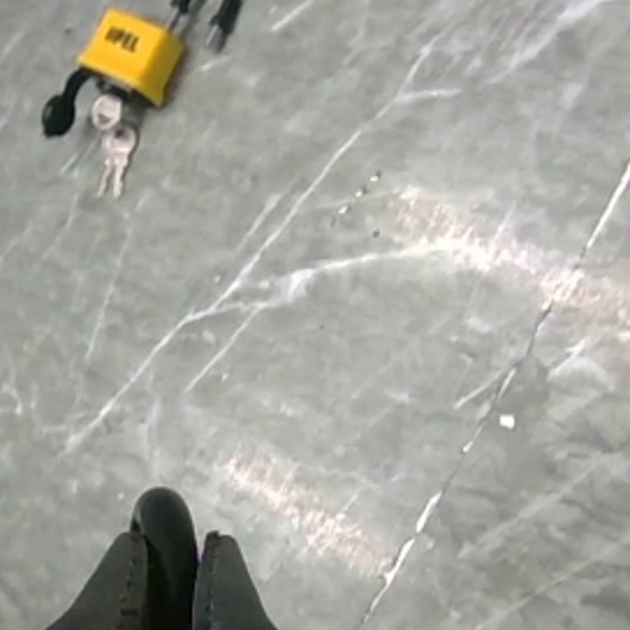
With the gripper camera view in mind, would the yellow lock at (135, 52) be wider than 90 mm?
No.

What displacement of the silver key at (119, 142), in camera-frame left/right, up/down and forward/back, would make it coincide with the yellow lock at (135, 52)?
12 mm to the right, 36 mm up, 35 mm back.

